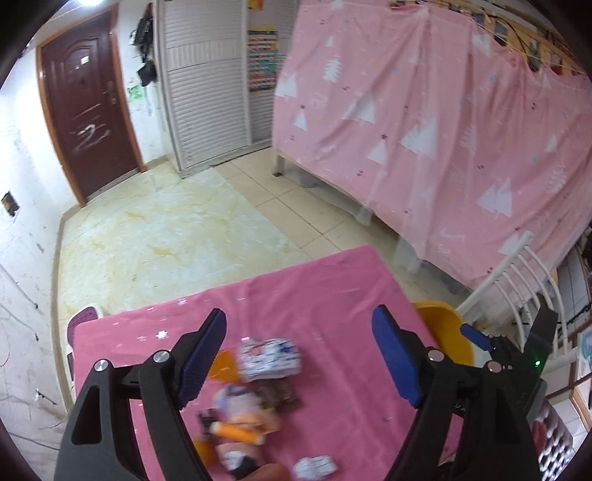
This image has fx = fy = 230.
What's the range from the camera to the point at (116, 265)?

1.21 metres

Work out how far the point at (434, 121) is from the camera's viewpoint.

0.81 metres

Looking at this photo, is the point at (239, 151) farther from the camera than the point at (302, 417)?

Yep

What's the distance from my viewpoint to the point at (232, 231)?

1.45 metres

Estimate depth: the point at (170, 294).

1.13 metres

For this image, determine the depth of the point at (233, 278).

1.22 metres

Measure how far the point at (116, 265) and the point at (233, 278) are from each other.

0.90 metres

